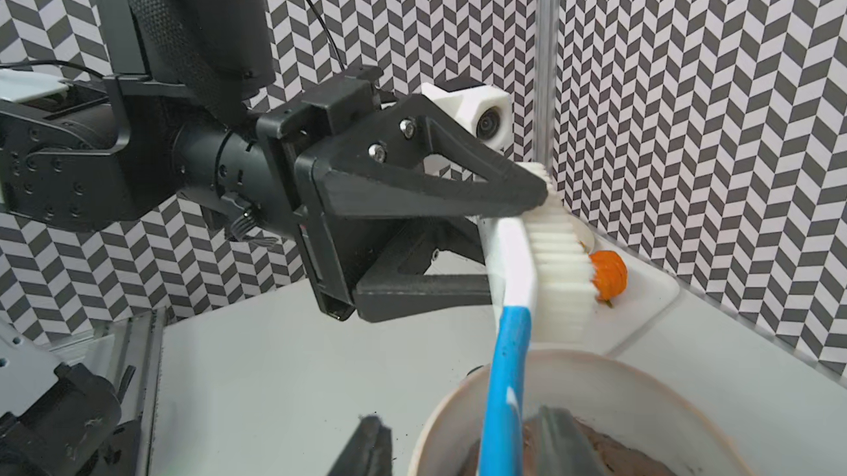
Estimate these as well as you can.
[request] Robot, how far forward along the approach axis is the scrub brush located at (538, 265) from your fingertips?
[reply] 5.5 cm more.
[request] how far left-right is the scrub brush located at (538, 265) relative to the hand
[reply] Looks like 2.9 cm to the right.
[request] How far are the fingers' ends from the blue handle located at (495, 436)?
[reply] About 1.4 cm.
